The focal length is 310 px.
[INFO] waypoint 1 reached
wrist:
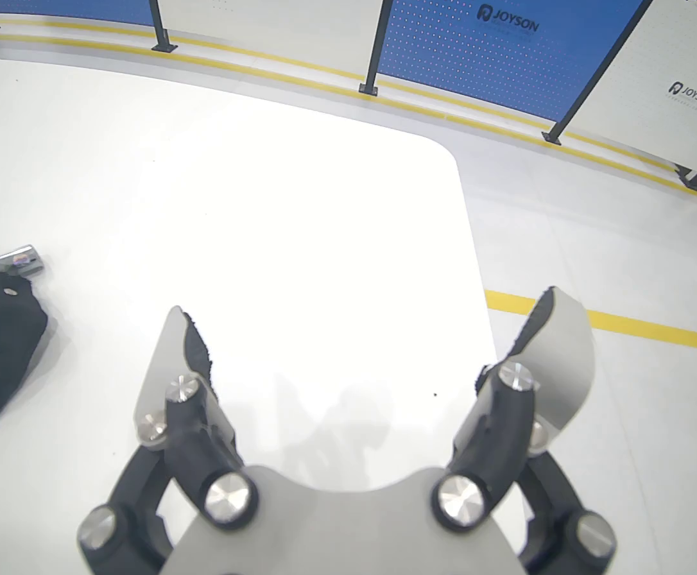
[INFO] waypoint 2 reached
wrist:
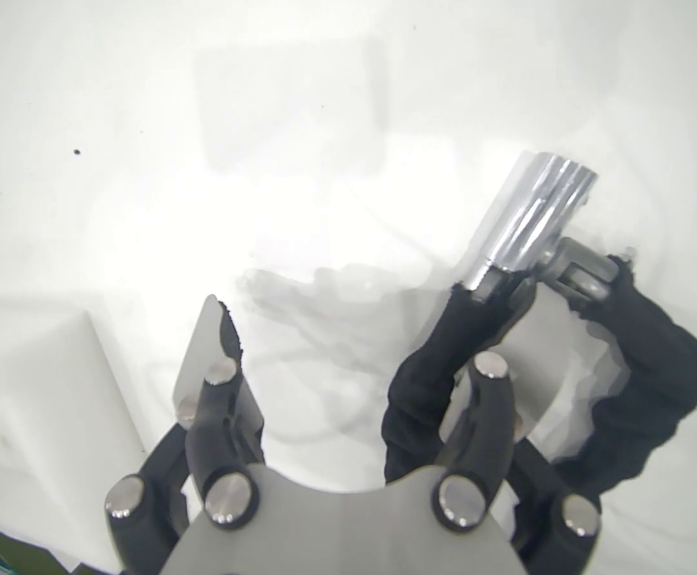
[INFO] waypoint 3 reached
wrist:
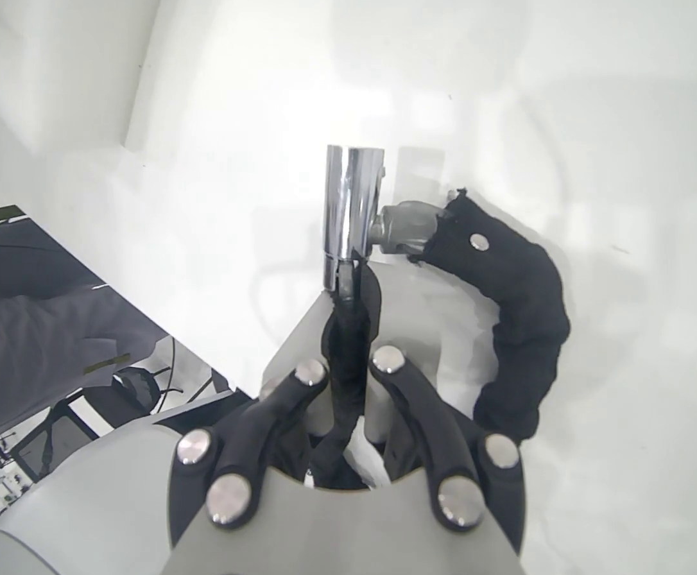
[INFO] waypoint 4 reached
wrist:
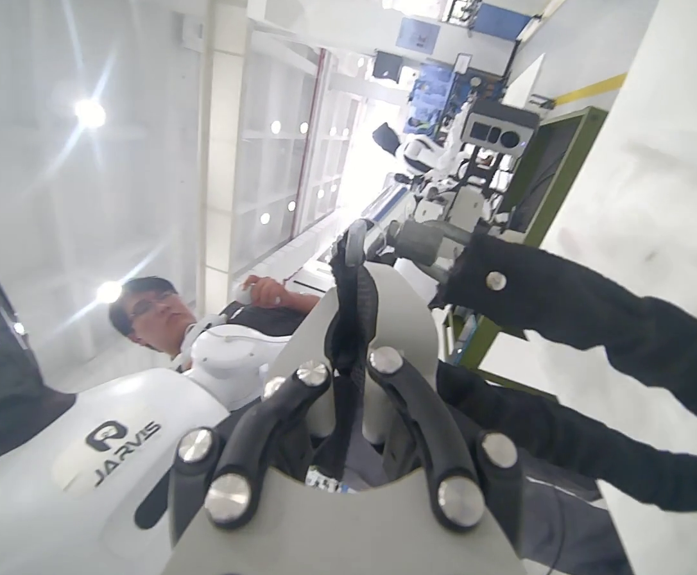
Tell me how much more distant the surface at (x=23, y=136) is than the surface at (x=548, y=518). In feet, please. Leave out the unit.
6.3

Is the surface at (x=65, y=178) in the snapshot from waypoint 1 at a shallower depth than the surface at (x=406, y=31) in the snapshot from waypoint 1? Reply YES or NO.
YES.

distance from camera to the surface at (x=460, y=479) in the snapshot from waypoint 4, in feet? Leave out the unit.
0.2

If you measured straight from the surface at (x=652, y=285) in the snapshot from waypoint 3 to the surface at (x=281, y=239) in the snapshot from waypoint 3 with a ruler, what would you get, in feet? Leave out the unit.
0.6

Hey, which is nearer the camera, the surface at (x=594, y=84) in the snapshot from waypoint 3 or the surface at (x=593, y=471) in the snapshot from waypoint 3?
surface at (x=594, y=84) in the snapshot from waypoint 3

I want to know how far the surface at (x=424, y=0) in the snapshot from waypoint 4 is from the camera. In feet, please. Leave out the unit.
14.7

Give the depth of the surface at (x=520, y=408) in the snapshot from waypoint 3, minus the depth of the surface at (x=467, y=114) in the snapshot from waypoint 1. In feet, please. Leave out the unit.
-6.6

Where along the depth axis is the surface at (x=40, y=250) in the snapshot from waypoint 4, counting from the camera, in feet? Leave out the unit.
10.0

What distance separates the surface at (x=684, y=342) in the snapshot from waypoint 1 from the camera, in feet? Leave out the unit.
4.1

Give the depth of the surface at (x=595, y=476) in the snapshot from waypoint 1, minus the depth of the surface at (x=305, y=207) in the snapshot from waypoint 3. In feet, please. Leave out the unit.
2.4

